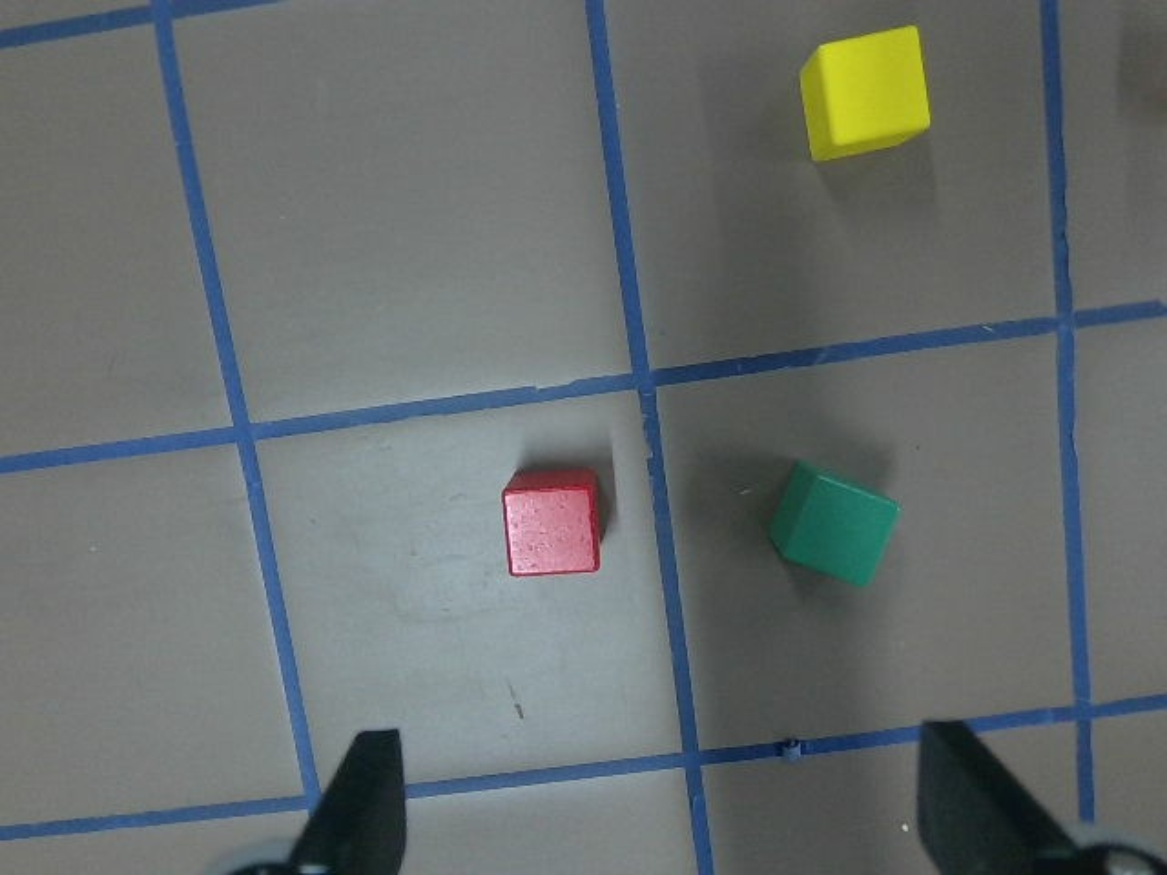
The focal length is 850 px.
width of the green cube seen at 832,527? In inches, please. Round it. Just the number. 2
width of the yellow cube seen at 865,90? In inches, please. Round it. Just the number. 2
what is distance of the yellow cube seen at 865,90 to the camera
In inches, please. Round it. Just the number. 16
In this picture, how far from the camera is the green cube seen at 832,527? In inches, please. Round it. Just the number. 18
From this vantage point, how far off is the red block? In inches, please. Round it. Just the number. 18
